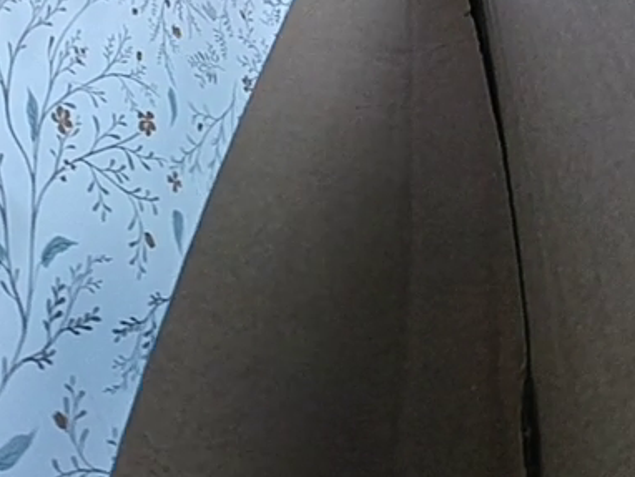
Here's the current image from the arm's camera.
range to pixel <208, 316> (centimeters) = 7
camera-to-pixel <494, 220> distance (centimeters) = 8
pixel <281, 195> camera range (centimeters) = 9
